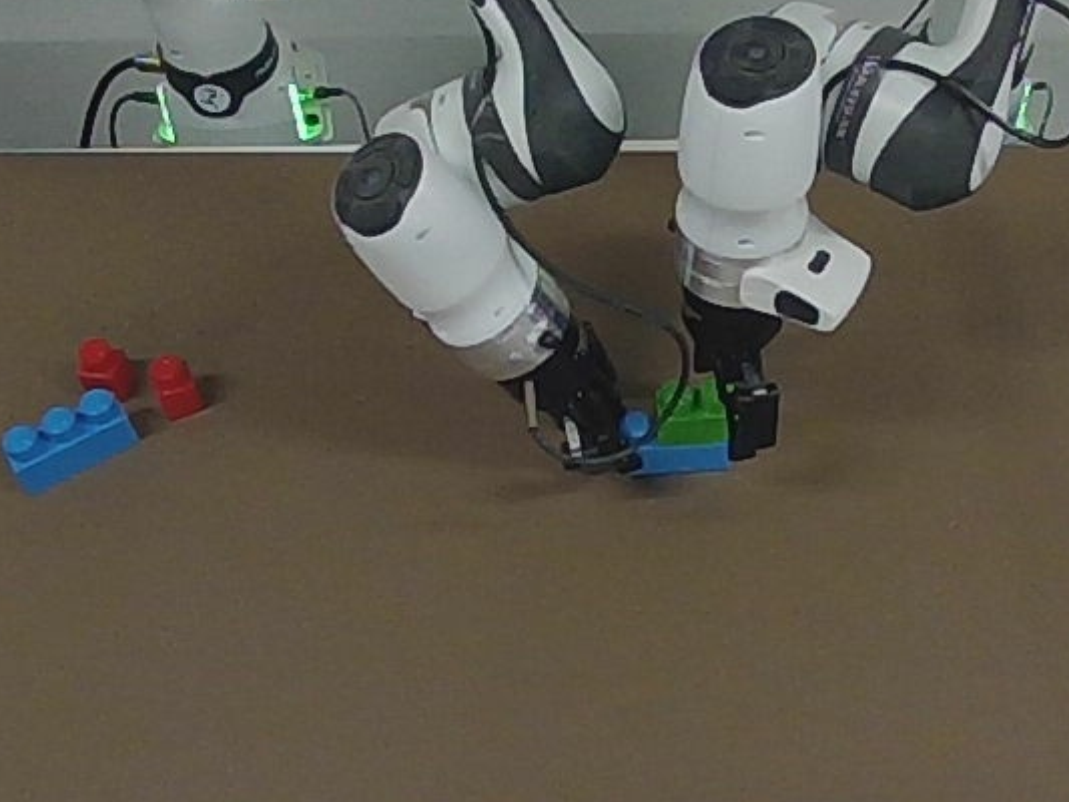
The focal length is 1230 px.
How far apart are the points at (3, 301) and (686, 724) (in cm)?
72.1
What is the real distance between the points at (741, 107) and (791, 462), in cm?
40.1
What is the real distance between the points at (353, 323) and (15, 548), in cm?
33.1
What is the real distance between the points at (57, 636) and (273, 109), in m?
0.632
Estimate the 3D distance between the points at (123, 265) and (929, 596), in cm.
77.7
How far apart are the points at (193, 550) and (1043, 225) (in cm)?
82.8
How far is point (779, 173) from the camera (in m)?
0.739
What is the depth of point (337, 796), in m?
0.865
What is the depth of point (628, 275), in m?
1.150
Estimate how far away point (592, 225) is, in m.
1.183
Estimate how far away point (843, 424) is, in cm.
105.6
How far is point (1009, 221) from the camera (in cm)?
118.8
